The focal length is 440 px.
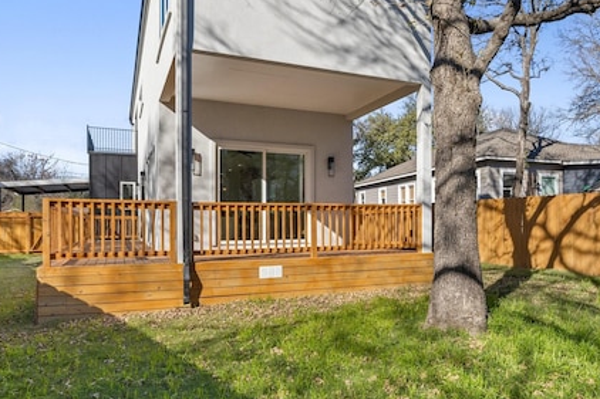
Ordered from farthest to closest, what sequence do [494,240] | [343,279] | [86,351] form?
1. [494,240]
2. [343,279]
3. [86,351]

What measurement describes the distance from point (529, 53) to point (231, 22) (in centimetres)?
1144

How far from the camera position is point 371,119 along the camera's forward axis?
27173 mm

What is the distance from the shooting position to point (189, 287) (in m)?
5.96

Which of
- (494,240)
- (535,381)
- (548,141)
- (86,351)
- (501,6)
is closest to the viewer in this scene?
(535,381)

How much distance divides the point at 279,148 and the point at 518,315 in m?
5.80

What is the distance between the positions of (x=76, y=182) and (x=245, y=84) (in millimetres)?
13645

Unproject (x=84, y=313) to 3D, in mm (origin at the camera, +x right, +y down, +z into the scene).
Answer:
(-2653, 1428, 5640)

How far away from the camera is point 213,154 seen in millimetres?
8554

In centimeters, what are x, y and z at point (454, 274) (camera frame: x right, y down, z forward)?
(158, 77, 429)

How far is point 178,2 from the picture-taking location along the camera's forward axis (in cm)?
619

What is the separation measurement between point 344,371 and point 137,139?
13501 mm

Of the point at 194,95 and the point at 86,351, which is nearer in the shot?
the point at 86,351

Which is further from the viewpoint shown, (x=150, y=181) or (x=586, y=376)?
(x=150, y=181)

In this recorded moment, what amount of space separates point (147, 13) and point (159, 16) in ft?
8.94

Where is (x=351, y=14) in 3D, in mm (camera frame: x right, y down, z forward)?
(870, -2992, 7259)

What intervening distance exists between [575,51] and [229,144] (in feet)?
50.7

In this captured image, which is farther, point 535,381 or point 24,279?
point 24,279

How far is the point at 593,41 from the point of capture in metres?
15.6

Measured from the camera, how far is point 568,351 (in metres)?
3.41

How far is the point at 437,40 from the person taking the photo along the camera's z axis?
474 centimetres

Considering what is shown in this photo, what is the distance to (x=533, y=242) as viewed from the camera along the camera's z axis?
30.2 ft

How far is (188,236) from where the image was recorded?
6.02 meters
